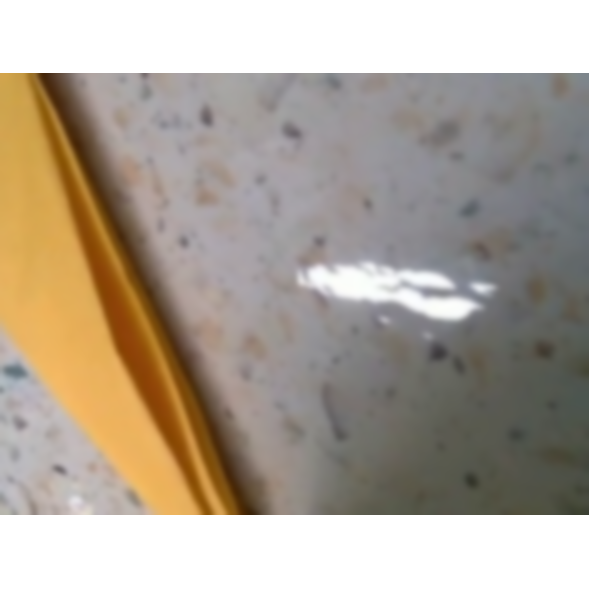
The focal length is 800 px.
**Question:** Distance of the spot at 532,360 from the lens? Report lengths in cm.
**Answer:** 6.5 centimeters

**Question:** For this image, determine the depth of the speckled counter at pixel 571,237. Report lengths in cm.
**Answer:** 6.0 centimeters

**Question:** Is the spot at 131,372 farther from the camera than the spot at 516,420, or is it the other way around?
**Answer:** The spot at 131,372

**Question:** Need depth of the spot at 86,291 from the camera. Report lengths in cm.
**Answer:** 9.4 centimeters

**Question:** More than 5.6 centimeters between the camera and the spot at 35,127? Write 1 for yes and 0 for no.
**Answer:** 1

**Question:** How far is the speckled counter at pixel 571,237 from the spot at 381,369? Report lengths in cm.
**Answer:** 2.3 centimeters

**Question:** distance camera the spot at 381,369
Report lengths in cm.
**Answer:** 7.5 centimeters

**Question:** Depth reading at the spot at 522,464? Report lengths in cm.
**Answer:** 6.9 centimeters

